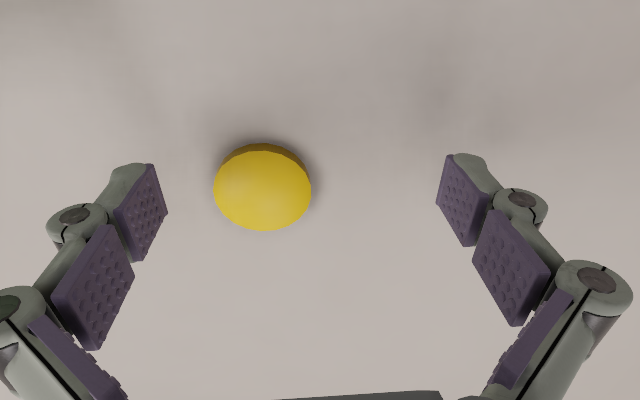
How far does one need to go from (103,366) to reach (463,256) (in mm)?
244

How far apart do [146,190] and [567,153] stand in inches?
7.23

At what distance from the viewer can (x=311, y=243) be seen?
194 millimetres

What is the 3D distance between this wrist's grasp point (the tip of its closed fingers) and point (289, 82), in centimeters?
4.0

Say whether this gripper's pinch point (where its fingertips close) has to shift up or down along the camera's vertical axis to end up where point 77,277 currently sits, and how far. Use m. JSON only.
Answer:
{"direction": "down", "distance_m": 0.025}

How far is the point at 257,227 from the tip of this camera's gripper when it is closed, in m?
0.04

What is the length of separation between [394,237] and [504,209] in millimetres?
90

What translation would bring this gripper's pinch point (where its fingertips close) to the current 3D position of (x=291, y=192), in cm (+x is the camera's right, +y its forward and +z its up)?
(-0.6, 2.0, -0.3)

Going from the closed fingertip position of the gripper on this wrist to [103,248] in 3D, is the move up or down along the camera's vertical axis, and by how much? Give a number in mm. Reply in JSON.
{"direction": "down", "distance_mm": 20}

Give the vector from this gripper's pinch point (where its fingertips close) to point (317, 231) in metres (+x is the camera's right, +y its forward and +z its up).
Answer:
(0.005, 0.049, -0.023)

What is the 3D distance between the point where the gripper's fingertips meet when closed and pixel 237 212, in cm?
4.1

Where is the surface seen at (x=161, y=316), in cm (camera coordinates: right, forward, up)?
(-9.6, 21.9, -7.0)

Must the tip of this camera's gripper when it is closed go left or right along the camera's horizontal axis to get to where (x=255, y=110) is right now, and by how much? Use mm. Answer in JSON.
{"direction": "left", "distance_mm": 20}

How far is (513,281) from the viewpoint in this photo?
0.320ft

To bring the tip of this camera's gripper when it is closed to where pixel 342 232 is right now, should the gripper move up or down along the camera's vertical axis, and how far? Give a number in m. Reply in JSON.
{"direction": "down", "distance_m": 0.024}

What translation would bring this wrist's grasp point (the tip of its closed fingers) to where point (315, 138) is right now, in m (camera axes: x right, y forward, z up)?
(0.004, 0.019, 0.020)

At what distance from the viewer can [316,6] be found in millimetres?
129

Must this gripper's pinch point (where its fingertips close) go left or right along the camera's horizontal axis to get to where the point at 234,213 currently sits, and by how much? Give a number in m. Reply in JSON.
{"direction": "left", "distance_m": 0.032}

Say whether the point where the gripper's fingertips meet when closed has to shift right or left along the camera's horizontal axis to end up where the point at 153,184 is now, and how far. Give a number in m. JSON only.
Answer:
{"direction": "left", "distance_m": 0.053}

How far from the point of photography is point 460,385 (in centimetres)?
29.5
